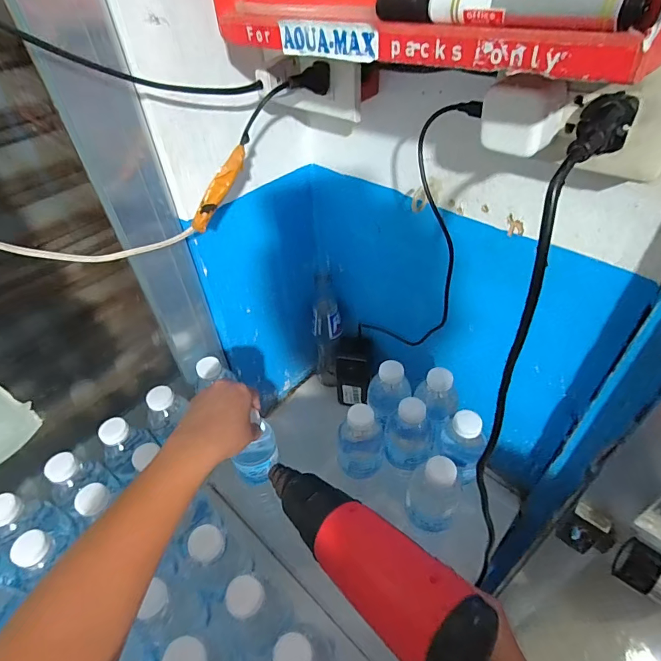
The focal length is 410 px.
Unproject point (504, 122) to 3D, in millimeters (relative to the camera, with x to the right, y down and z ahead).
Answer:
(118, -140, 278)

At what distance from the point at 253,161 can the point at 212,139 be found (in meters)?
0.06

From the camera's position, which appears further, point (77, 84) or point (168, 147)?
point (168, 147)

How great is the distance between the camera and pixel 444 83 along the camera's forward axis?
36.6 cm

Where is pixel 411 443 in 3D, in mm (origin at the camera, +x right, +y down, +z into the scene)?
(102, 143, 520)

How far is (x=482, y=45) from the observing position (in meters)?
0.21

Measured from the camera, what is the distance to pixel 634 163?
266mm

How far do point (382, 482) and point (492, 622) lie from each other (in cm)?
29.7

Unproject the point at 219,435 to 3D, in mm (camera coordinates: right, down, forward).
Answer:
(-102, 97, 376)

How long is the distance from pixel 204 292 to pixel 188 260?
5.2 centimetres

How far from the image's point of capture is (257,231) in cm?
52.7

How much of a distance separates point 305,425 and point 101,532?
434 millimetres

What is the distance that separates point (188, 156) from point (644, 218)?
0.41 meters

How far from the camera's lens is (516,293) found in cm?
43.9

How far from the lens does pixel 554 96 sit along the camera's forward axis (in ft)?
0.85

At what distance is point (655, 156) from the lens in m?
0.26

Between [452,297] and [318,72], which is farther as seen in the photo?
[452,297]

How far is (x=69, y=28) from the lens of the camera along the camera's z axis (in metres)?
0.31

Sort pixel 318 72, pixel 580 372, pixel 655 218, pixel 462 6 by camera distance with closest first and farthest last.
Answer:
pixel 462 6 < pixel 655 218 < pixel 318 72 < pixel 580 372

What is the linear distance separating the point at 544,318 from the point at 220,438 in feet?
1.15

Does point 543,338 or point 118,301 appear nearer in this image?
point 543,338

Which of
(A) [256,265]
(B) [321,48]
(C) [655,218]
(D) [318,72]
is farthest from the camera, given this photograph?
(A) [256,265]

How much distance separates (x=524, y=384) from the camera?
0.50m
